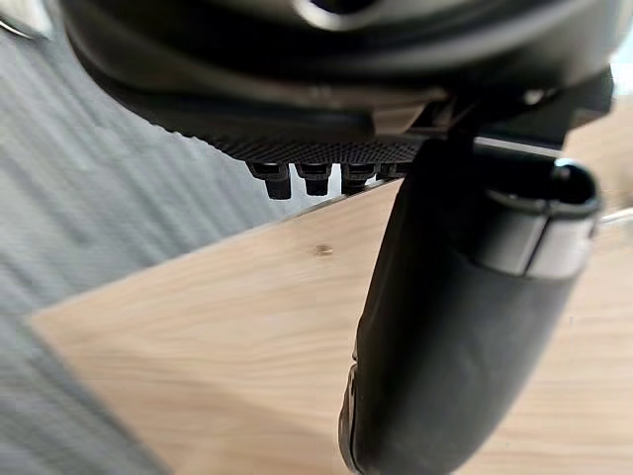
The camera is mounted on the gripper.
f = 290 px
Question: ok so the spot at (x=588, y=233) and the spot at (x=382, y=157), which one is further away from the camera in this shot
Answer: spot at (x=382, y=157)

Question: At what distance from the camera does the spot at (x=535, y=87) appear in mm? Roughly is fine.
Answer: 45

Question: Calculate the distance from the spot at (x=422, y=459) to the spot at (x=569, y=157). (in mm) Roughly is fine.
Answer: 165

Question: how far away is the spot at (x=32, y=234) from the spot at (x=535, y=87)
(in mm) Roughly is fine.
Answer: 792

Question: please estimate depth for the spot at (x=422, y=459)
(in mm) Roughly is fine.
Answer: 70

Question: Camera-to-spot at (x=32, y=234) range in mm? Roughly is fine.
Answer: 561

